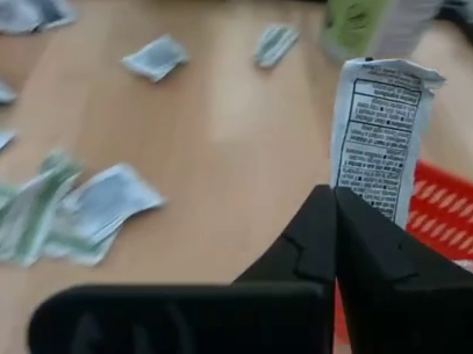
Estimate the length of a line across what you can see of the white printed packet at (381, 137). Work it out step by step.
Real size ≈ 2.8 cm
Endpoints: (333, 125), (418, 148)
Size in the image = √((418 − 333)² + (148 − 125)²) = 88 px
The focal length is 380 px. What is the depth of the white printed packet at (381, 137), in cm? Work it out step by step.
Distance = focal length × real size / size in the image = 380 × 2.8 / 88 = 12.1 cm
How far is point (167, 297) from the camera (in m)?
0.034
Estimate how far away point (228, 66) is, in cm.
36.9
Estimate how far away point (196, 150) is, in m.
0.290
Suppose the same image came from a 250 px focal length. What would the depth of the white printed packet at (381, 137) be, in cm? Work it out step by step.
Distance = focal length × real size / size in the image = 250 × 2.8 / 88 = 8.0 cm
